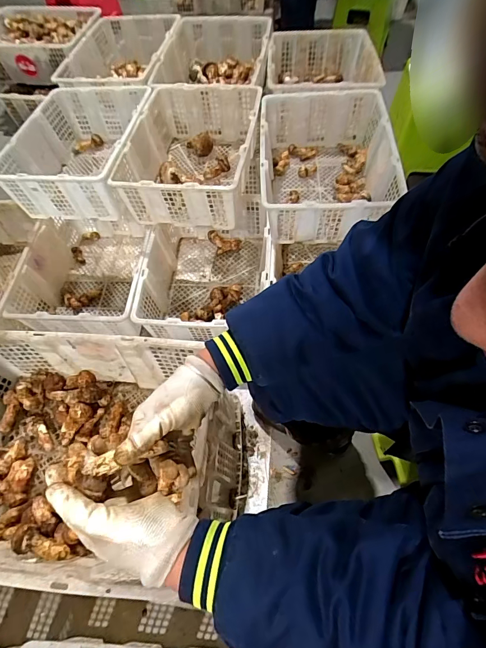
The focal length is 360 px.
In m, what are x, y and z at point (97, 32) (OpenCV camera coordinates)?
(-0.572, -1.147, 1.420)

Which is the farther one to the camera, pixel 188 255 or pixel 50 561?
pixel 188 255

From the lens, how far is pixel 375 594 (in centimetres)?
28.7

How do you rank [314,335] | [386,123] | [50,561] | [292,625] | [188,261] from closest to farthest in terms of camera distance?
[292,625] → [314,335] → [50,561] → [386,123] → [188,261]

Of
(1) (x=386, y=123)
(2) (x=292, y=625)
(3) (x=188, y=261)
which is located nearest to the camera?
(2) (x=292, y=625)

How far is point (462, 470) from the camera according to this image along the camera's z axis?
17.8cm

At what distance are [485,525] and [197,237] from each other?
121.5cm

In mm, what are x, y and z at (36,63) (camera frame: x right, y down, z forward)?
(-810, -1024, 1415)

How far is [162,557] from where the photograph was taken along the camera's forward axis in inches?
12.58

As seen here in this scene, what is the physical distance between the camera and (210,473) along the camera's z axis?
67.3 cm

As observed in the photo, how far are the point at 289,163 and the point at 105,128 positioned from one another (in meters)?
0.670

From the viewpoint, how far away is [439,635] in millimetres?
243

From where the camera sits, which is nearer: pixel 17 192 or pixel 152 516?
pixel 152 516

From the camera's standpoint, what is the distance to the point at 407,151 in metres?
1.248

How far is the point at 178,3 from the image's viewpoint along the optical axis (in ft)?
5.577

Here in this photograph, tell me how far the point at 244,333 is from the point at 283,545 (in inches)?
8.45

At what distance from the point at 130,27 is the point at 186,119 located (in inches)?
27.07

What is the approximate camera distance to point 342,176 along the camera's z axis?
1118 millimetres

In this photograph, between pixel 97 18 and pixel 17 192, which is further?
pixel 97 18

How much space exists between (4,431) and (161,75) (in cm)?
139.1

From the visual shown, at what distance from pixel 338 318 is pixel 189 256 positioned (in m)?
0.886

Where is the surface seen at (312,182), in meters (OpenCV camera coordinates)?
(0.217, -0.442, 1.127)

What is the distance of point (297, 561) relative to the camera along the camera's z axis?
303 mm
